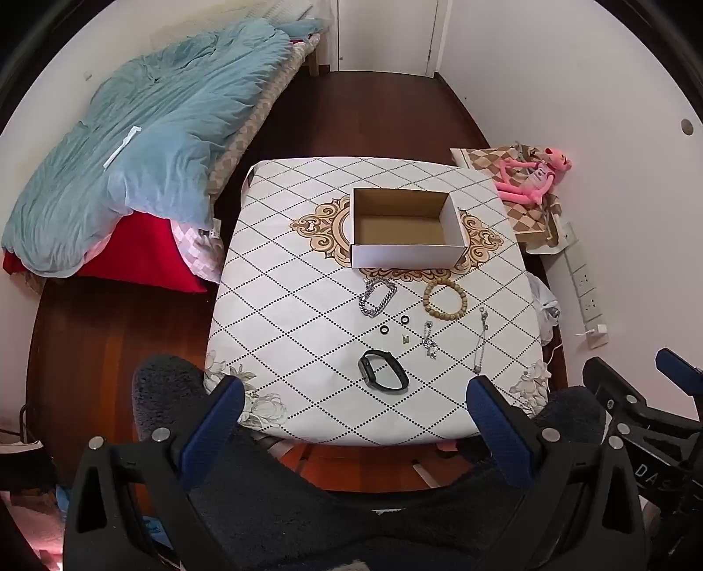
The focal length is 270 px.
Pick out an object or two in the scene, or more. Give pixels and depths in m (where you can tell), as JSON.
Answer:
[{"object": "black watch", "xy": [383, 376], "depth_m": 0.371}, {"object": "empty box", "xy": [407, 229], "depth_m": 0.471}, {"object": "small bedroom table", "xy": [281, 308], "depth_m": 0.407}, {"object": "bead bracelet", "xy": [445, 299]}]

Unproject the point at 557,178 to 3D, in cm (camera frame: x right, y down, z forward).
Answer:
(73.9, -43.4, 70.2)

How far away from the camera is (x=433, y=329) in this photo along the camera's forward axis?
0.40m

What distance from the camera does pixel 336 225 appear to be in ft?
1.55

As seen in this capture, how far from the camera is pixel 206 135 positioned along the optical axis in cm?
45.8

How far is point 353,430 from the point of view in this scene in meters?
0.34

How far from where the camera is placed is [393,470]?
2.194 feet

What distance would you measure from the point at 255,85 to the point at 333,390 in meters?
0.91

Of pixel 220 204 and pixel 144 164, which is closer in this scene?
pixel 144 164

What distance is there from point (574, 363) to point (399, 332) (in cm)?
75.1

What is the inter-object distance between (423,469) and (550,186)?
104.3 cm

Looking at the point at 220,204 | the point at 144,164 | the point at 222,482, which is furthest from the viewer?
the point at 220,204

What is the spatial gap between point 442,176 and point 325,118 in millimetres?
1206

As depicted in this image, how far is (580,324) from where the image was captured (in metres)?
0.65

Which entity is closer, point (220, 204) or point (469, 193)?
point (469, 193)

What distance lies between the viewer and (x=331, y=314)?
1.331 feet

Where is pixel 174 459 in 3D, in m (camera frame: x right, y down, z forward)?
(-0.053, 0.048, 0.056)

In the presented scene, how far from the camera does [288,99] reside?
148.9cm
